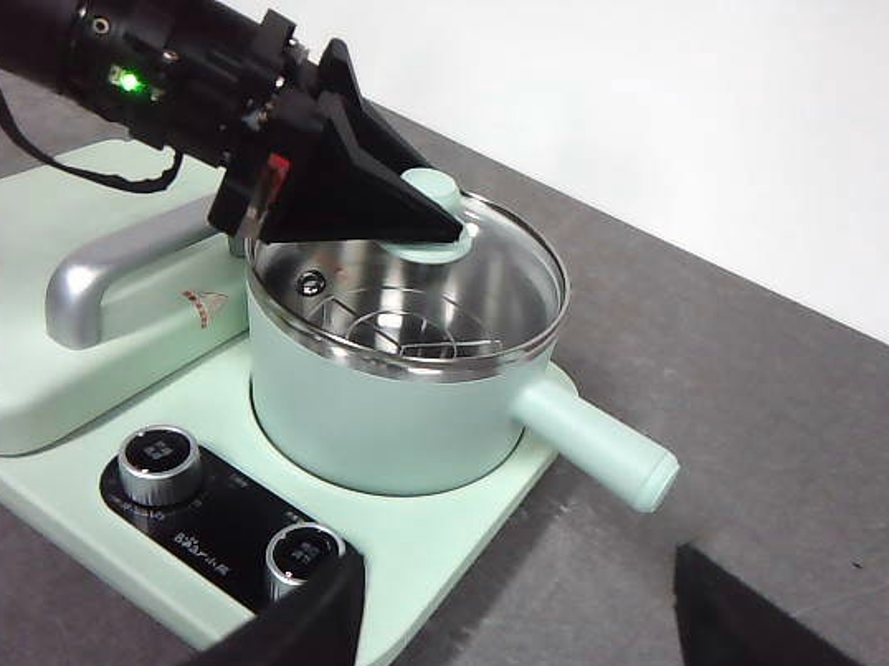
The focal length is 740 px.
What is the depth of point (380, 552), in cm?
34.5
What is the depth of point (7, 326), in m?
0.35
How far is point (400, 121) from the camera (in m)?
0.81
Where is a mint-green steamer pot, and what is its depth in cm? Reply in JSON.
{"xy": [400, 359], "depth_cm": 31.2}
